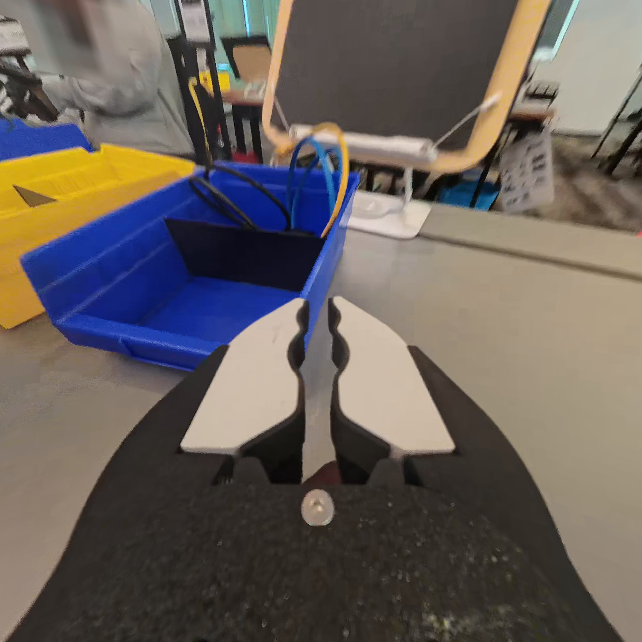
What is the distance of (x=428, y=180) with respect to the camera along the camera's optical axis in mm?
2401

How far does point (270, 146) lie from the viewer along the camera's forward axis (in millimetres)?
3873

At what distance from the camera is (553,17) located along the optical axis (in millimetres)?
1136

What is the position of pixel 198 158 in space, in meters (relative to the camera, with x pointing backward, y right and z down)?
(-1.123, -0.513, -0.679)

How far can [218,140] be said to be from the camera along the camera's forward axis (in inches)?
51.74

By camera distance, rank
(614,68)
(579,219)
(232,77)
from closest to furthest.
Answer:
1. (579,219)
2. (232,77)
3. (614,68)

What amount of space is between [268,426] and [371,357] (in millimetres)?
40

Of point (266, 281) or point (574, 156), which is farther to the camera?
point (574, 156)

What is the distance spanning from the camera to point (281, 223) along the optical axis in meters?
0.41

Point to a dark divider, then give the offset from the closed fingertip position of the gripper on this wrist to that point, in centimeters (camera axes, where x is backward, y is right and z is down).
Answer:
[243, 257], offset (-16.9, -8.9, -6.4)

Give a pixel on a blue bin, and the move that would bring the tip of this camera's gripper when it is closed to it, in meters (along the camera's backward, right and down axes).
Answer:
(114, 278), offset (-0.118, -0.199, -0.032)

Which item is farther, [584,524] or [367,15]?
[367,15]

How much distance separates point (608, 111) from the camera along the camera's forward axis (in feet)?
14.50

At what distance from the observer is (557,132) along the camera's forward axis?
190.98 inches

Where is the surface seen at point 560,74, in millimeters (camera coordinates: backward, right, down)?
(-4389, 3909, -4024)

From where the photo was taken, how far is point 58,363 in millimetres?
253

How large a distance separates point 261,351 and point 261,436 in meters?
0.03

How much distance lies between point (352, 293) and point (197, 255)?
19.5 cm

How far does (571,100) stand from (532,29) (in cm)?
670.4

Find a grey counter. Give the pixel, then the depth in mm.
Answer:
(486,330), 293 mm
